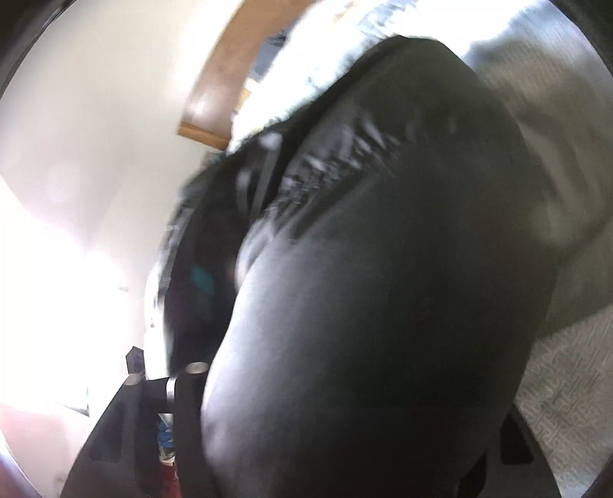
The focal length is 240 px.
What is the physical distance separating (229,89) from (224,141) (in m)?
0.432

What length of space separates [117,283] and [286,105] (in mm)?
1491

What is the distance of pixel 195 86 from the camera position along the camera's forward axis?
3.666 ft

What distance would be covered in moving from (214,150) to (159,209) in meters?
0.648

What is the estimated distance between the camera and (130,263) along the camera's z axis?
4.221 feet

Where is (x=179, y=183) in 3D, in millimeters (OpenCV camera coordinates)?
(-1175, -686, 1767)

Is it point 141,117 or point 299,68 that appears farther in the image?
point 141,117

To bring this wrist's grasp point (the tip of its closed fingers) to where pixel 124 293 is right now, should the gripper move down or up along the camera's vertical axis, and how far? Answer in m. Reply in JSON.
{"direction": "down", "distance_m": 0.180}

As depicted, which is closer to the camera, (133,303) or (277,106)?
(277,106)

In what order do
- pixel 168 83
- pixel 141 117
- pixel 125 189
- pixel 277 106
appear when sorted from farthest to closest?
pixel 125 189
pixel 141 117
pixel 168 83
pixel 277 106

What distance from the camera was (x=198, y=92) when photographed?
3.820 ft

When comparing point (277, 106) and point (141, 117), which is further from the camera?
point (141, 117)

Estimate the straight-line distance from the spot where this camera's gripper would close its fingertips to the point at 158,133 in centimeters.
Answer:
206.8

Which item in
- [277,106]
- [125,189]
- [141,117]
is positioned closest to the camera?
[277,106]

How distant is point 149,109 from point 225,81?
68.0cm

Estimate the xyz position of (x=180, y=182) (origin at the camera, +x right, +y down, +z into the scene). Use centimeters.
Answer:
(-117.2, -70.0, 178.0)

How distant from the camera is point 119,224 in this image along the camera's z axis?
4.288 feet

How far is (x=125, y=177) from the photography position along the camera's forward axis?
56.32 inches

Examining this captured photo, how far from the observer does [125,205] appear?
1.382 metres

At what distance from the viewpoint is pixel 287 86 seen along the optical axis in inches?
28.99

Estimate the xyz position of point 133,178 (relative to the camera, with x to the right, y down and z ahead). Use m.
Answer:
(-1.502, -0.693, 1.481)

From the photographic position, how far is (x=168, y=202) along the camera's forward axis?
5.400 ft

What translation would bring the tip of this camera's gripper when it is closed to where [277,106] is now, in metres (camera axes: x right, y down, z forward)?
(-0.123, -0.582, 0.573)

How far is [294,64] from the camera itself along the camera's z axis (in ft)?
2.614

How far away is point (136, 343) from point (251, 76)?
1800mm

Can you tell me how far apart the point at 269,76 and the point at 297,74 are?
383 millimetres
